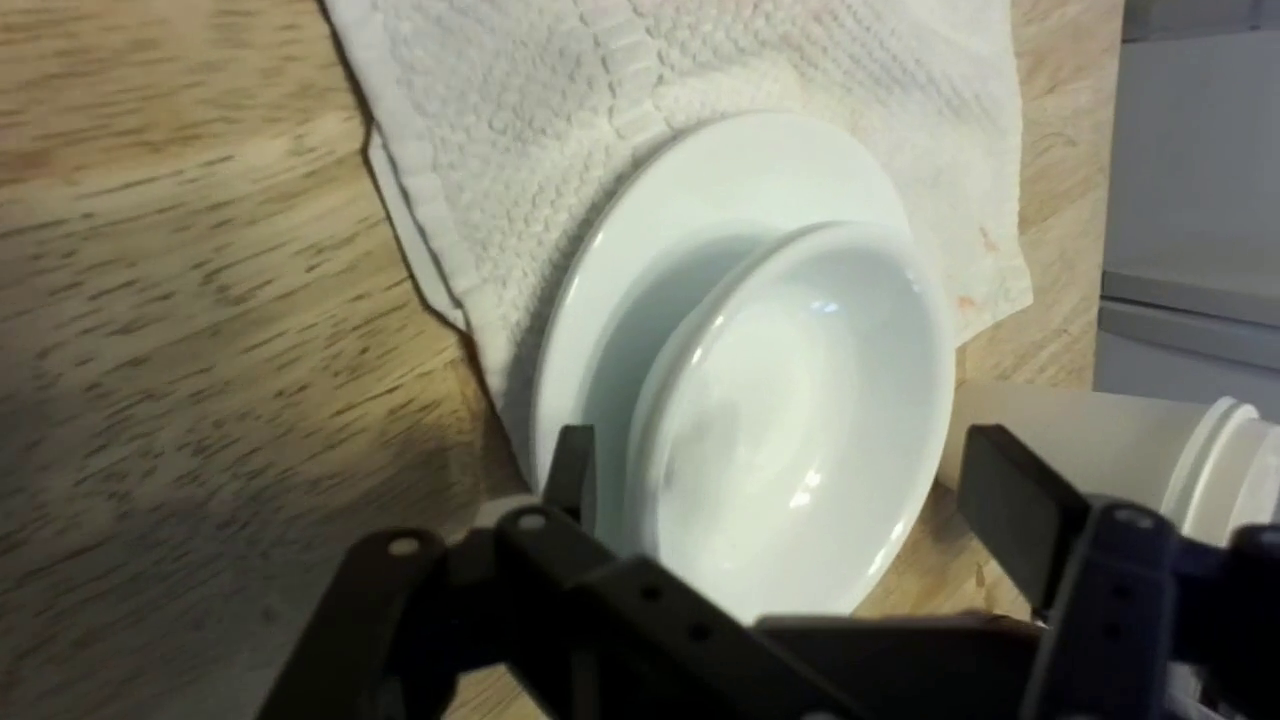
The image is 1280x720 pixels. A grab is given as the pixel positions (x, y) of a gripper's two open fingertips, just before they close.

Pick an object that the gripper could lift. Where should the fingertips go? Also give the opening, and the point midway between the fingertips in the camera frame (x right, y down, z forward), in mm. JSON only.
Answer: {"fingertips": [[805, 321], [846, 198]], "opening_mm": 41, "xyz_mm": [58, -33, 235]}

